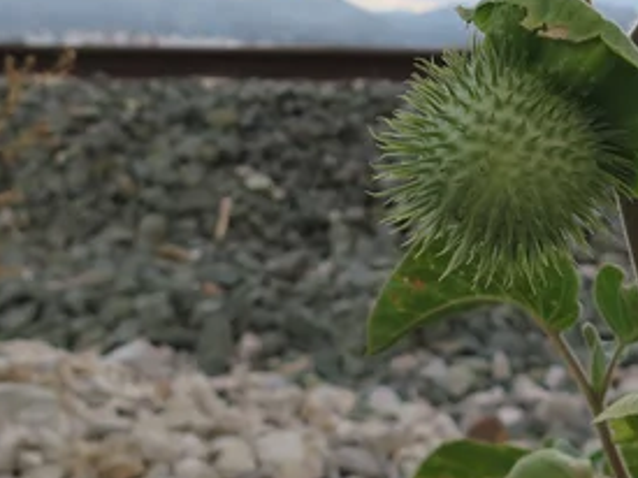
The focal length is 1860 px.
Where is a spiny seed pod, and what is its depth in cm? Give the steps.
Position in the image: (497, 165)
Edges: (395, 114), (604, 216)
Size in the image = √((604 - 395)² + (216 - 114)²) = 233 px
Actual size ≈ 3.8 cm
Depth = focal length × actual size / size in the image = 1860 × 3.8 / 233 = 30.3 cm
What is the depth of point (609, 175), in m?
0.294
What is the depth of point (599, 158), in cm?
29.2
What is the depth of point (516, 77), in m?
0.294
